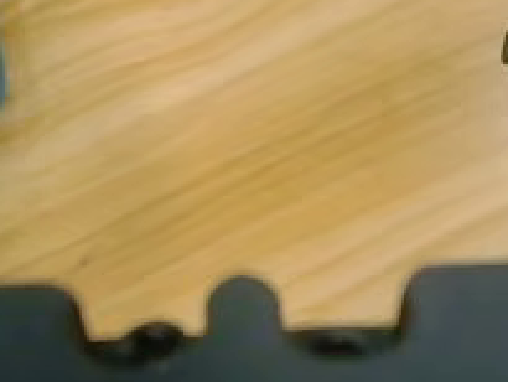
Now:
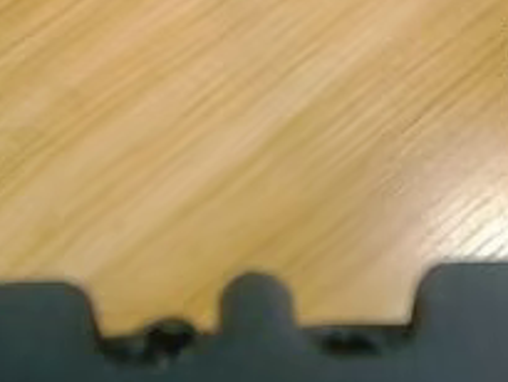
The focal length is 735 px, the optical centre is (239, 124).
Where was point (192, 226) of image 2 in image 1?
[442, 1]
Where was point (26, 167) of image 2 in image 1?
out of view
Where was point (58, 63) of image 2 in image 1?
out of view
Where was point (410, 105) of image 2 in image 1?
out of view
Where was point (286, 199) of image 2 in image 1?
out of view
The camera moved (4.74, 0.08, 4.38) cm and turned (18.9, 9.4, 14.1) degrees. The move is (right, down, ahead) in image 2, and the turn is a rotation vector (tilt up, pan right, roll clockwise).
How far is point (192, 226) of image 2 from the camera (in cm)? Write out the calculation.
Match in image 1: (442, 1)
Lens distortion: small
Corrected for the turn = (442, 1) rotated by (-18.9, -9.4, -14.1) degrees = (311, 214)
Disparity in x = 311 - 192 = 119 px
Pixels from centre = 311 - 239 = 72 px
Depth = (focal length × move right - pixels from centre × move ahead) / disparity = (735 × 4.74 - 72 × 4.38) / 119 = (3483.9 - 315.36) / 119 = 3168.54 / 119 = 26.6 cm
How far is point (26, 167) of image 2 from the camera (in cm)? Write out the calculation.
Match in image 1: out of view, so can't triangulate
Depth by eye ≈ 27.3 cm
